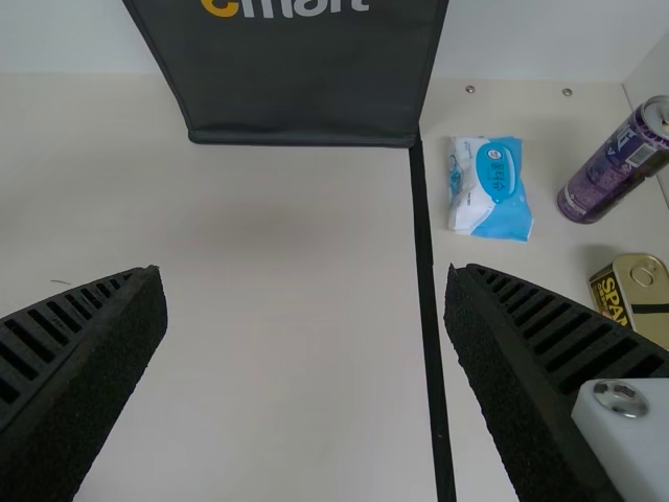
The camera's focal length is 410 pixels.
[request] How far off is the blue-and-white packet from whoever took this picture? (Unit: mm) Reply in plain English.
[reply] I'd estimate 449 mm.
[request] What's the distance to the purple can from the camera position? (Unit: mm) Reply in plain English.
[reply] Roughly 412 mm.
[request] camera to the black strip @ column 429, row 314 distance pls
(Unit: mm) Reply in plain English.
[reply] 447 mm from the camera.
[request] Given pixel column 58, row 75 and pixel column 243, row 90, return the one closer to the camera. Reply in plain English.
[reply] The nearer one is pixel column 243, row 90.
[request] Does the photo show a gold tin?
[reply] Yes
